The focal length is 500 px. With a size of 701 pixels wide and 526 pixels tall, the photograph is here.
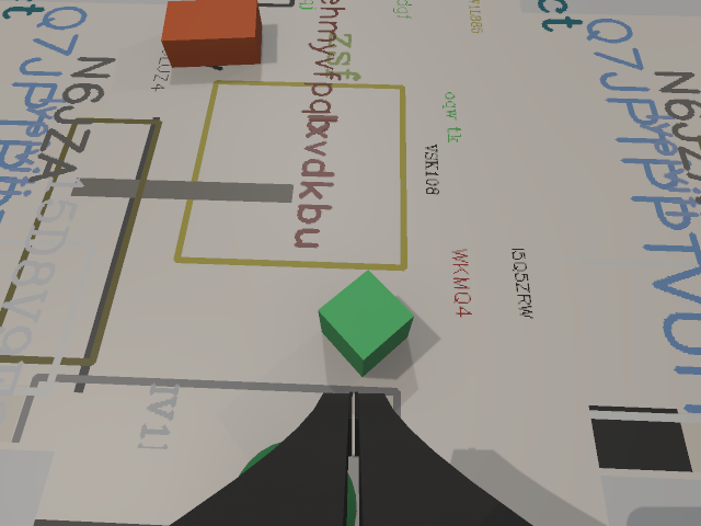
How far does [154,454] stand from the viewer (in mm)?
212

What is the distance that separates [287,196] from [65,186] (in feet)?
0.408

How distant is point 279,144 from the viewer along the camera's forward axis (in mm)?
288

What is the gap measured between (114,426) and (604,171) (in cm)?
28.2

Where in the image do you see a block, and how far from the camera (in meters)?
(365, 322), 0.208 meters

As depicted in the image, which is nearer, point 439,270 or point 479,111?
point 439,270

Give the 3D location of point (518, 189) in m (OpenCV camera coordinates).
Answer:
(0.093, -0.041, 0.273)

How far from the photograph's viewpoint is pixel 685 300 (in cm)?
24.3

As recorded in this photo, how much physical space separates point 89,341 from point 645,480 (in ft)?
0.835

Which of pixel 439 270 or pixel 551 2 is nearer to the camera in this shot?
pixel 439 270

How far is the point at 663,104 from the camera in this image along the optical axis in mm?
300

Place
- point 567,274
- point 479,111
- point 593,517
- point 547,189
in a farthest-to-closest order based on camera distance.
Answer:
point 479,111 > point 547,189 > point 567,274 > point 593,517

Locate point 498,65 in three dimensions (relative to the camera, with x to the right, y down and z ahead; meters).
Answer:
(0.095, -0.126, 0.316)

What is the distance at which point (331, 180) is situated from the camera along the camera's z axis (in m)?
0.276

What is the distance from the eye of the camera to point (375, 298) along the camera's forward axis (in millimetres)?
213

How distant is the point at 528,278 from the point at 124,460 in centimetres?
20.4

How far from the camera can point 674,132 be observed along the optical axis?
29.0cm

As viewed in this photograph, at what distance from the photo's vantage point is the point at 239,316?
24.0cm
